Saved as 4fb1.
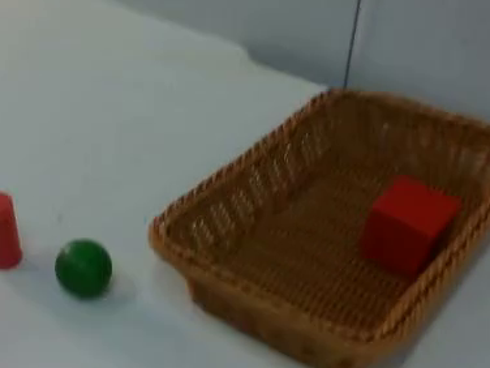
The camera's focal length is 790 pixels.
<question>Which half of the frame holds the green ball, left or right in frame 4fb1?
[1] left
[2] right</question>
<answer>[1] left</answer>
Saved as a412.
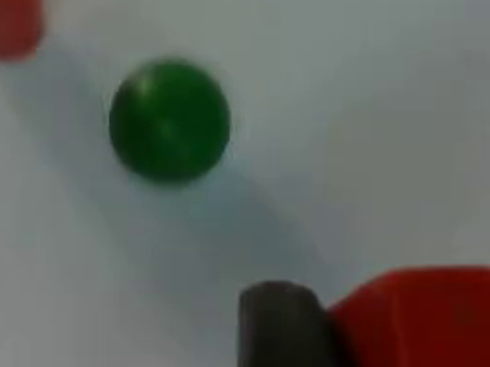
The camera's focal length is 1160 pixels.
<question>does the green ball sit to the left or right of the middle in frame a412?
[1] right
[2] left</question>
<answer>[2] left</answer>
